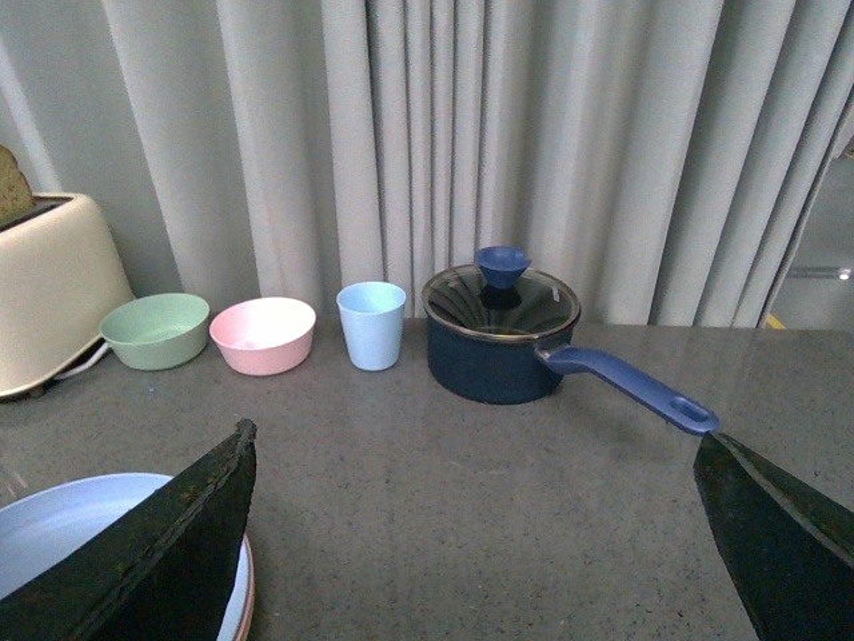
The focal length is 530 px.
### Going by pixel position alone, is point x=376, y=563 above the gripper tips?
No.

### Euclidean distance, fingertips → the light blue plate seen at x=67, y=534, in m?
Around 0.412 m.

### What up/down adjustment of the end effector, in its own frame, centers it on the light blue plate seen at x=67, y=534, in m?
Down 0.254 m.

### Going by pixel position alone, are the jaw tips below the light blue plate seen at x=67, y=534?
No.

